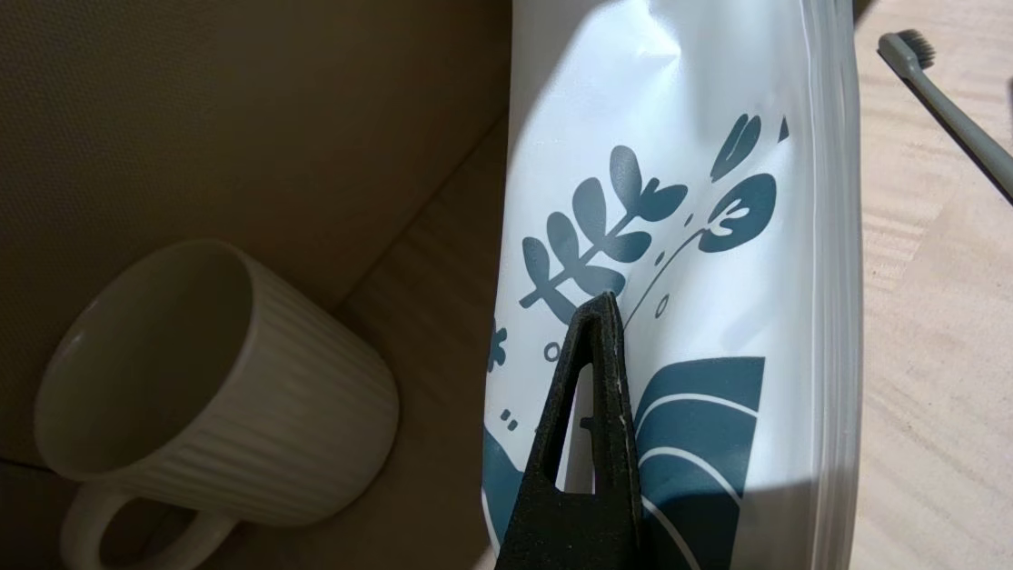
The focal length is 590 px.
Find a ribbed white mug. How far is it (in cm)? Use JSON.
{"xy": [216, 410], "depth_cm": 17.9}
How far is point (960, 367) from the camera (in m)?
0.211
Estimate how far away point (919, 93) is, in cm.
27.0
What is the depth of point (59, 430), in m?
0.199
